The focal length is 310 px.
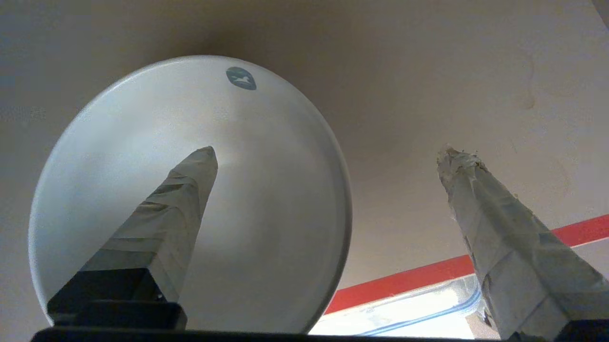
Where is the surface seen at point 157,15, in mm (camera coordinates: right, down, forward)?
(-99, -106, 204)

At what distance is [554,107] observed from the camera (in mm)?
161

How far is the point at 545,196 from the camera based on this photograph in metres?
0.15

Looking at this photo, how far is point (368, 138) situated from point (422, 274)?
0.08 m

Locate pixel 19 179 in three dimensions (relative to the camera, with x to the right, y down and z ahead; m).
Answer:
(-0.174, 0.004, 0.186)

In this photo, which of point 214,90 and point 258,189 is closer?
point 214,90

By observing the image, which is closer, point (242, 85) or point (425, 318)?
point (242, 85)

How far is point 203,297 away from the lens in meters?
0.15

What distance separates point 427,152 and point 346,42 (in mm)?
83

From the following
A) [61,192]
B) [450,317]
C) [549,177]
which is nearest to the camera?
[61,192]

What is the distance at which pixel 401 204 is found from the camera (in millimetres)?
161

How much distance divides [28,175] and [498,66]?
0.930ft

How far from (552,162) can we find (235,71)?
0.531 feet

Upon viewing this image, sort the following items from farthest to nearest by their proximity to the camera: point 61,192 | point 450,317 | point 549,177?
point 450,317, point 549,177, point 61,192

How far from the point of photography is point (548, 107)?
16.1 cm

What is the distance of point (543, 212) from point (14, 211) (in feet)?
0.96

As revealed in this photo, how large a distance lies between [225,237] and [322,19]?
0.475ft

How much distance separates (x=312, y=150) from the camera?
0.13 m

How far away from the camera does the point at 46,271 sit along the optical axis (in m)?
0.11

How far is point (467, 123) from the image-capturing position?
0.17 meters

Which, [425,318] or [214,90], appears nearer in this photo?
[214,90]

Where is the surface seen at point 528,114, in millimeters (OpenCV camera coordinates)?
(120, -31, 162)

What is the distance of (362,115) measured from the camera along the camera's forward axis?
0.576ft
